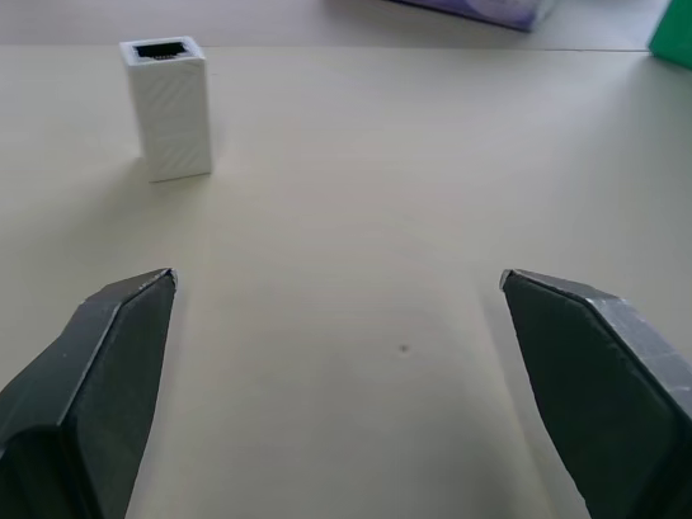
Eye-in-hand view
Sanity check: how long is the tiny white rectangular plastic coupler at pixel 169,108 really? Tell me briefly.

About 4.0 cm, I think.

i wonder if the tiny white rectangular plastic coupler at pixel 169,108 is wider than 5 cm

no

